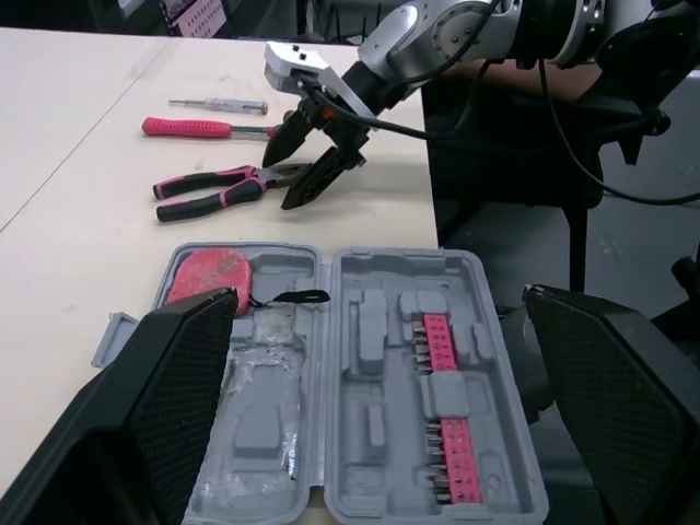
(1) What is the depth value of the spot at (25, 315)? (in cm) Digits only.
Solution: 32.9
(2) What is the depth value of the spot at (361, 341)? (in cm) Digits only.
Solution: 28.9
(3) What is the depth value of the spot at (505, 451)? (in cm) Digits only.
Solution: 25.4
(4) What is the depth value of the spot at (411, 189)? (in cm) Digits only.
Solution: 42.8
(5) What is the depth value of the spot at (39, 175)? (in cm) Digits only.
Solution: 45.3
